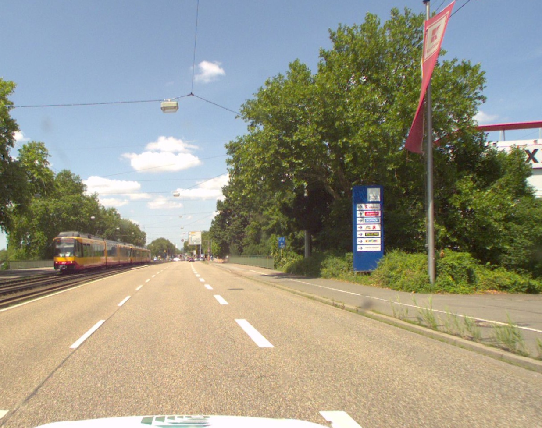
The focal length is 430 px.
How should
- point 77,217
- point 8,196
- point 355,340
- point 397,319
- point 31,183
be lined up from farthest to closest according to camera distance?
point 77,217 > point 31,183 > point 8,196 > point 397,319 > point 355,340

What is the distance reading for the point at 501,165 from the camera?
91.1 feet

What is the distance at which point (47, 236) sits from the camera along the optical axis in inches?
2611

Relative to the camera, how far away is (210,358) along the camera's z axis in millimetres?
6040

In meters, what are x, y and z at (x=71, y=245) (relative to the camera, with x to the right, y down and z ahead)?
(-18.12, 2.65, 35.59)

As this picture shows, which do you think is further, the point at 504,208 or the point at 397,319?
the point at 504,208

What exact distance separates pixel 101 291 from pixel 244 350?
39.1 ft

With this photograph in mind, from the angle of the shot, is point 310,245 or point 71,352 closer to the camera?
point 71,352

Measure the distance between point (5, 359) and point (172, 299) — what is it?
8.69 m

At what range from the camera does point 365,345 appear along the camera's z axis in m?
7.41

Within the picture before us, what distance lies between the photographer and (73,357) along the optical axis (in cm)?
566

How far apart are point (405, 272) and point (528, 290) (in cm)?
360

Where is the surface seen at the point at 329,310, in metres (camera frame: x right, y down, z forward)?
(1.45, 2.58, 11.97)

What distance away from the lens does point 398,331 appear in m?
8.89

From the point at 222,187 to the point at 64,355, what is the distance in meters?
74.7

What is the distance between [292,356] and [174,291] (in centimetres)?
1147

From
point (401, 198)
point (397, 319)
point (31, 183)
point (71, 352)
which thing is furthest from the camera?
point (31, 183)

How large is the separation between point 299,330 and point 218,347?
2240mm

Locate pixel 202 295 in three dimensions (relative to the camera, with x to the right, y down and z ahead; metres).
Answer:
(-2.60, 2.99, 15.54)

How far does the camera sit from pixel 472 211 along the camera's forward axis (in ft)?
83.0

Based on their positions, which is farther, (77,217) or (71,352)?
(77,217)

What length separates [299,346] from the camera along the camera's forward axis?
280 inches

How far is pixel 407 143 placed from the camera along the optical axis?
612 inches
